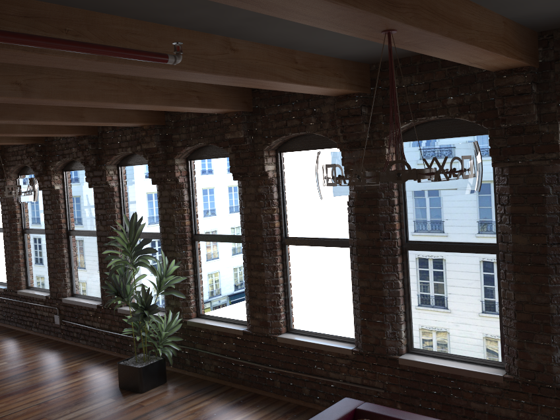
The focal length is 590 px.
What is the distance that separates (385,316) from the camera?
18.0 feet

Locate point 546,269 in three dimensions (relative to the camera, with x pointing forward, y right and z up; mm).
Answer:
(4514, 2053, -459)

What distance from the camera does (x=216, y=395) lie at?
6.65 meters

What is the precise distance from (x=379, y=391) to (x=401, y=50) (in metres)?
3.13

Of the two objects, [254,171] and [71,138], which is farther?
[71,138]

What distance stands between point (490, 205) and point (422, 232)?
2.26ft

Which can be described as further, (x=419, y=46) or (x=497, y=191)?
(x=497, y=191)

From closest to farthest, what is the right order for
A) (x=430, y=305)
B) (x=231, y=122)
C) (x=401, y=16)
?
(x=401, y=16), (x=430, y=305), (x=231, y=122)

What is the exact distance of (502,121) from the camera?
449 centimetres

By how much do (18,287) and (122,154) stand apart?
12.9ft

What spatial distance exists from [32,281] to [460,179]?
923 centimetres

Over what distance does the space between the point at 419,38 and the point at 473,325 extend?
2.96 meters

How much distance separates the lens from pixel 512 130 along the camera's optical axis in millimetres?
4489

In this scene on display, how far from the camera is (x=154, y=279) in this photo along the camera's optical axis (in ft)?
26.1

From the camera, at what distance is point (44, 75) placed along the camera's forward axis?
14.6 ft

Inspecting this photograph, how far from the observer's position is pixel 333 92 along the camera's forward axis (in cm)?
505

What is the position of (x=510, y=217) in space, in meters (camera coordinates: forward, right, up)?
(4.67, 1.84, -0.06)

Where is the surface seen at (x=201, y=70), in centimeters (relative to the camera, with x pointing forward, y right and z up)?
(372, -50, 89)

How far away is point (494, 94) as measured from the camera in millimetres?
4595

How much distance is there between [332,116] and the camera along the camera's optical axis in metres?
5.60

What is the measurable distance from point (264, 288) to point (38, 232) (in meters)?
5.19

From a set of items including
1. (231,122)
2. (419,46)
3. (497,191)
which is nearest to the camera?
(419,46)

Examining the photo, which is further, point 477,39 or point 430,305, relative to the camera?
point 430,305
